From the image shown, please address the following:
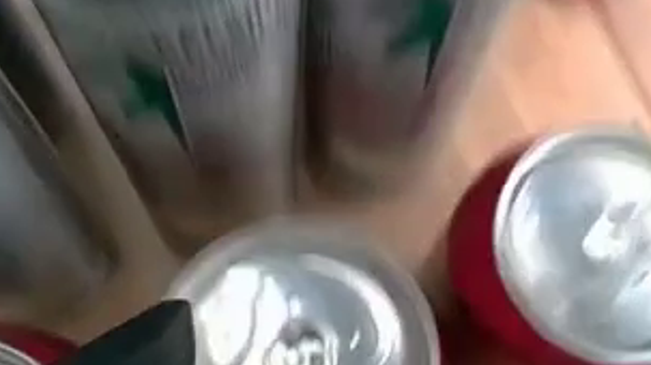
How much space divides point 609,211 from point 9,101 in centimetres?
13.7

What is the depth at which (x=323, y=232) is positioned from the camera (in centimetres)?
14.0

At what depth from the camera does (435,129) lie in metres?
0.22

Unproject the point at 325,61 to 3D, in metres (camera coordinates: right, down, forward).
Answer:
(0.001, -0.033, 0.194)

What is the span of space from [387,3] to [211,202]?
8.8cm

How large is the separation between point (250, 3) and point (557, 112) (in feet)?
1.22

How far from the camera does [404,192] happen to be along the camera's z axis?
0.27m

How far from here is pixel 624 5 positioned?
49.9 centimetres

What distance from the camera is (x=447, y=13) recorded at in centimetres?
15.5

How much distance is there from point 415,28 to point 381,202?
0.384 feet

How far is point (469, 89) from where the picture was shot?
0.21 metres

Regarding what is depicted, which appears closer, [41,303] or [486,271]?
[486,271]

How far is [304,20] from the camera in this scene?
0.19 m

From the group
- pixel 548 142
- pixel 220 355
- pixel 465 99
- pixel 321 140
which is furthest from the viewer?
pixel 321 140

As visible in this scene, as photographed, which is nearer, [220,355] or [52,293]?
[220,355]

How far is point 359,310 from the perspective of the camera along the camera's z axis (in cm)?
13.4

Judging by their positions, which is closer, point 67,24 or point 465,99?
point 67,24

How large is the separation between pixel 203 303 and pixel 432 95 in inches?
3.67

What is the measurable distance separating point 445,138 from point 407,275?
108 millimetres

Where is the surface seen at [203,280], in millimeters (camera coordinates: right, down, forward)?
(-23, 19, 136)

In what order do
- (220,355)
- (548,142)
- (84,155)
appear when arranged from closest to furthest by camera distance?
(220,355), (548,142), (84,155)

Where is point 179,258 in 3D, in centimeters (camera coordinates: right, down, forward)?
(-5.4, 2.9, 26.4)

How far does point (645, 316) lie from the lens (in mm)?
139
